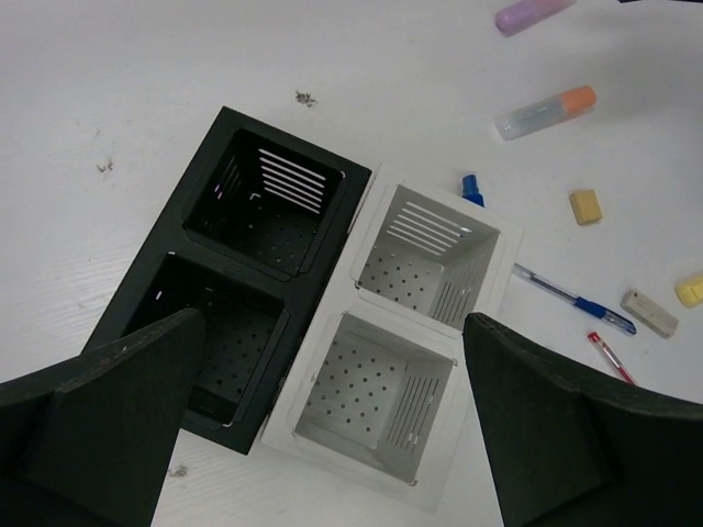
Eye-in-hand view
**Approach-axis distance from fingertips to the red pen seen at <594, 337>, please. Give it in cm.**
Approximately 12.7cm

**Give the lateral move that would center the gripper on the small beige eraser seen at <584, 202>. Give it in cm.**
Right by 24.5cm

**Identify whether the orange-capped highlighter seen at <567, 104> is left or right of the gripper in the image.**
Right

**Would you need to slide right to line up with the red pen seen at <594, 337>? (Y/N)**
Y

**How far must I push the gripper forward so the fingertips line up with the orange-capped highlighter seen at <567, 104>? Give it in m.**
Approximately 0.340m

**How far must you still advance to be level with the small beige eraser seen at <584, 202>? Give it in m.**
Approximately 0.246m

